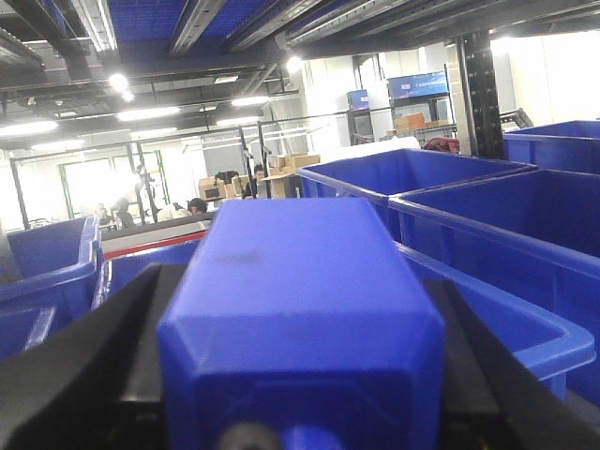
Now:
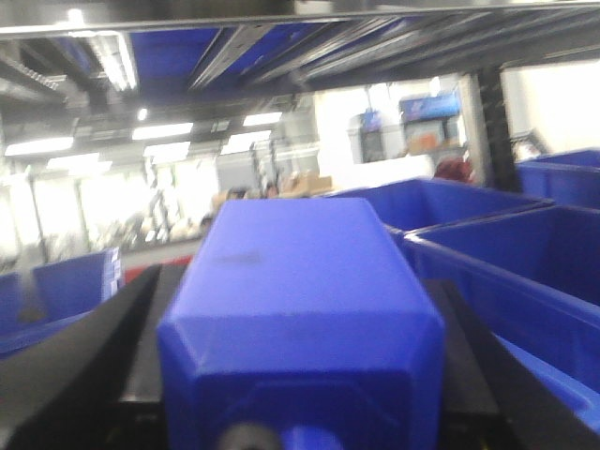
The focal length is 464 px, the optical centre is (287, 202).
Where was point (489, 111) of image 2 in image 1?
[475, 80]
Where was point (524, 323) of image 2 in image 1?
[507, 273]
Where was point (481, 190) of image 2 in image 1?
[465, 158]
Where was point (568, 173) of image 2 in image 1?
[553, 142]
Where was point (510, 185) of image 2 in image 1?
[496, 154]
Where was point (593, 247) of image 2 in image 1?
[577, 206]
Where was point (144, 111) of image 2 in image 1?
[125, 76]
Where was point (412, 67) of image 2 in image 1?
[399, 36]
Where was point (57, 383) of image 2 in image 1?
on the gripper
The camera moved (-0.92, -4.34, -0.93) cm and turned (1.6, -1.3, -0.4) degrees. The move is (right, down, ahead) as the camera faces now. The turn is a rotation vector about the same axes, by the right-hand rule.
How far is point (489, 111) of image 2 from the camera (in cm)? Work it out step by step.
Same point in image 1: (475, 80)
Lens distortion: small
Without the rotation = (475, 80) rotated by (-1.6, 1.3, 0.4) degrees = (487, 94)
Disparity in y = 94 − 111 = -17 px
Pixels from centre = 94 − 202 = -108 px
Depth = (focal length × move down − pixels from centre × move ahead) / disparity = (464 × (-4.34) − (-108) × (-0.93)) / (-17) = (-2013.76 − 100.44) / (-17) = -2114.2 / (-17) = 124.4 cm
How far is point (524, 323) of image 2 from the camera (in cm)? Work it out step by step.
Same point in image 1: (507, 273)
Lens distortion: small
Without the rotation = (507, 273) rotated by (-1.6, 1.3, 0.4) degrees = (521, 289)
Disparity in y = 289 − 323 = -34 px
Pixels from centre = 289 − 202 = 87 px
Depth = (focal length × move down − pixels from centre × move ahead) / disparity = (464 × (-4.34) − 87 × (-0.93)) / (-34) = (-2013.76 − (-80.91)) / (-34) = -1932.85 / (-34) = 56.8 cm
